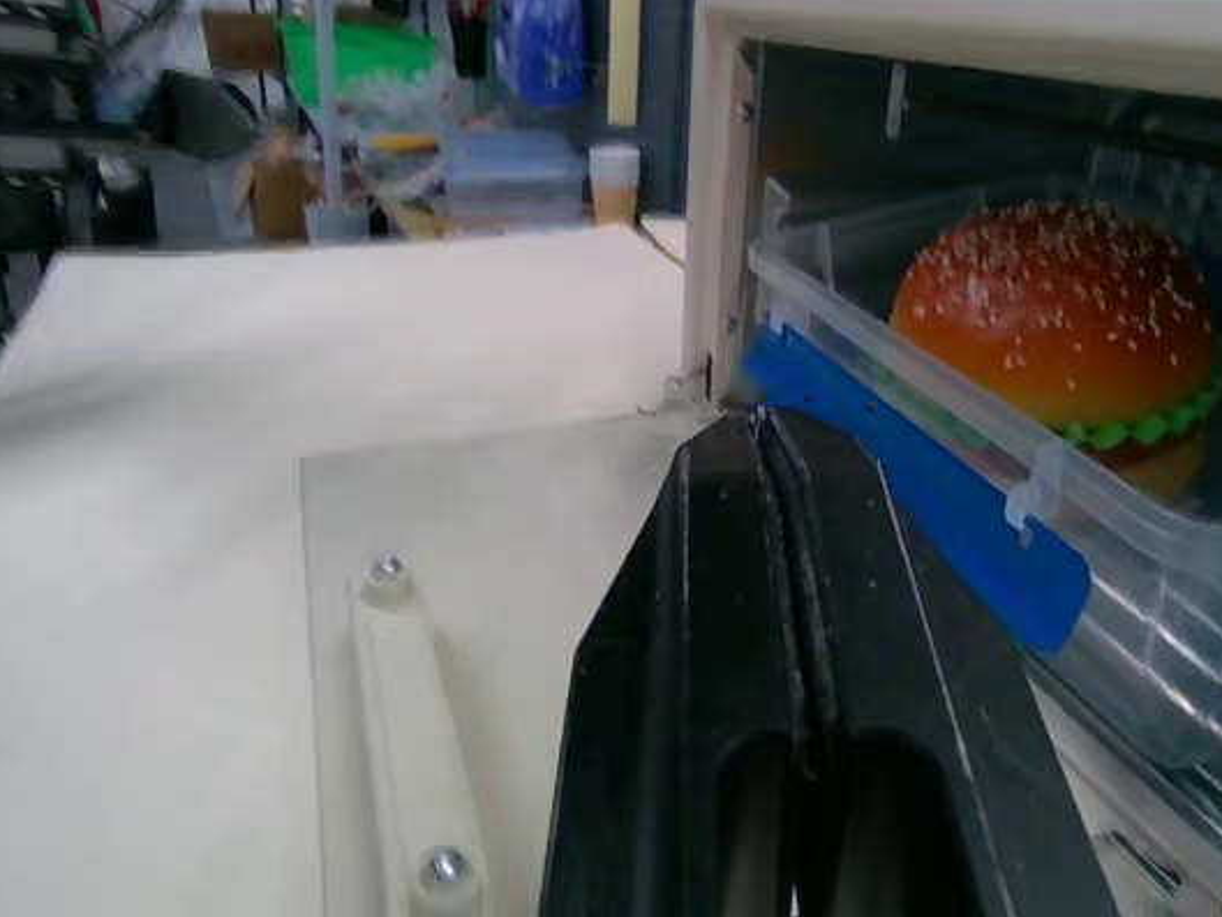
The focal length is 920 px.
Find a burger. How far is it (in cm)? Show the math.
Pixel: (1056, 308)
Edges: (945, 230), (1216, 402)
Span in pixels = sqrt((1216 - 945)^2 + (402 - 230)^2) = 321 px
Real span ≈ 9.4 cm
Distance from the camera = focal length * real span / span in pixels = 920 * 9.4 / 321 = 26.9 cm
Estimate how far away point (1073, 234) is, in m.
0.273
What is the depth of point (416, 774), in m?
0.205
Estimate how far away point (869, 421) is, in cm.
24.9
